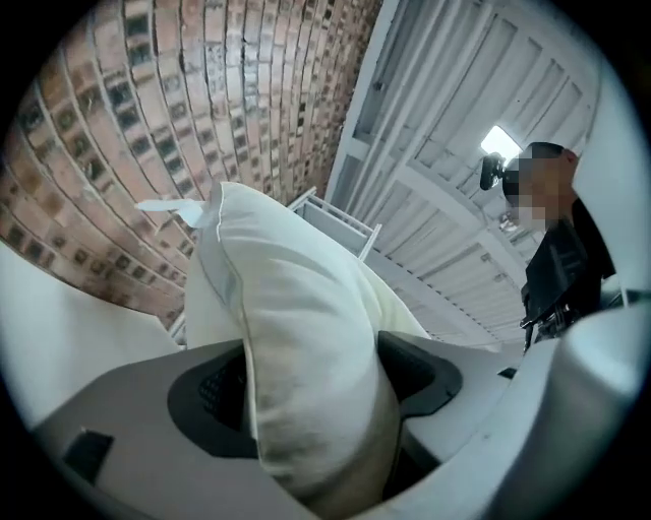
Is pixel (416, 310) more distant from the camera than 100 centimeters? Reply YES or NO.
YES

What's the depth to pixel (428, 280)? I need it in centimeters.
251.6 centimeters

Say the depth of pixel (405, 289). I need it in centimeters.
259.6 centimeters

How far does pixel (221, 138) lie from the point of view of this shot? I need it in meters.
0.366 meters

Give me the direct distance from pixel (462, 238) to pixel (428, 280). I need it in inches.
44.1 inches

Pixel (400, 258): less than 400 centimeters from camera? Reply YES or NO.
YES

